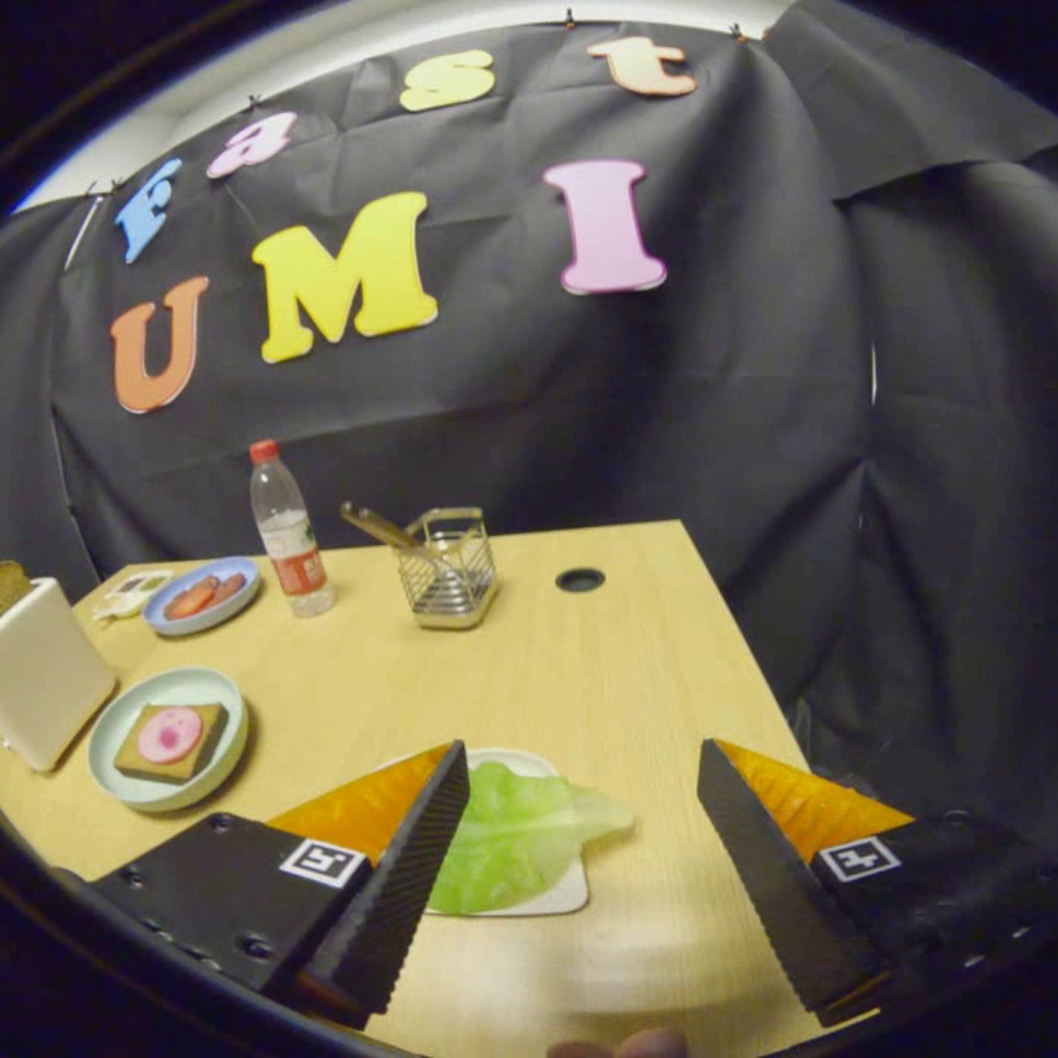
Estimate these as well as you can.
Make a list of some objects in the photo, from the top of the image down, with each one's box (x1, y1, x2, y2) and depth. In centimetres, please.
1. yellow letter: [253, 191, 438, 363], 61.4 cm
2. plastic bottle: [250, 439, 335, 617], 44.5 cm
3. metal wire basket: [395, 507, 497, 629], 47.8 cm
4. green lettuce leaf: [429, 761, 633, 914], 20.7 cm

